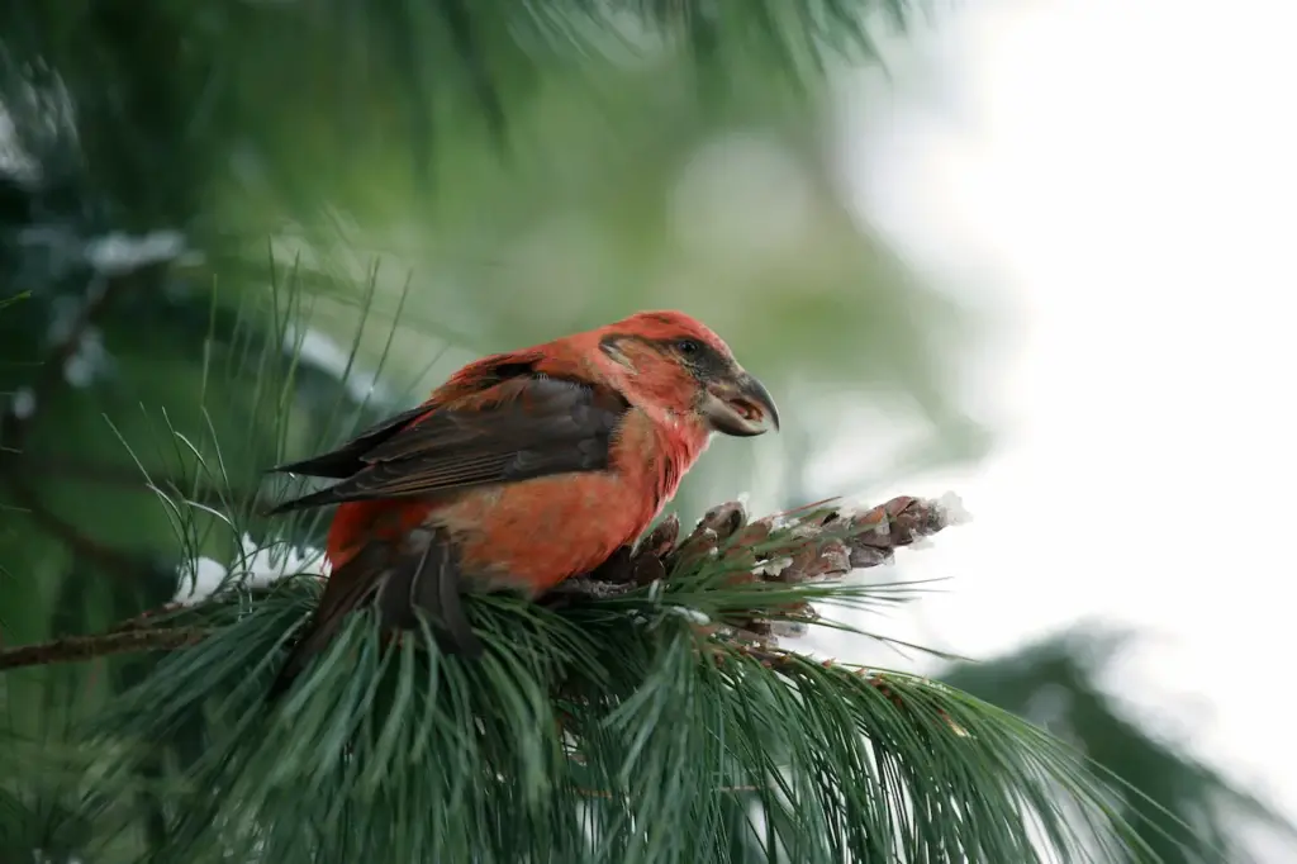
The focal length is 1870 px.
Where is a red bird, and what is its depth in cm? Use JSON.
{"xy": [525, 471], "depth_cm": 52.6}
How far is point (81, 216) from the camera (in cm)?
67.8
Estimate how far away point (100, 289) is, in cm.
66.5
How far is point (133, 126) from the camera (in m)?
0.677
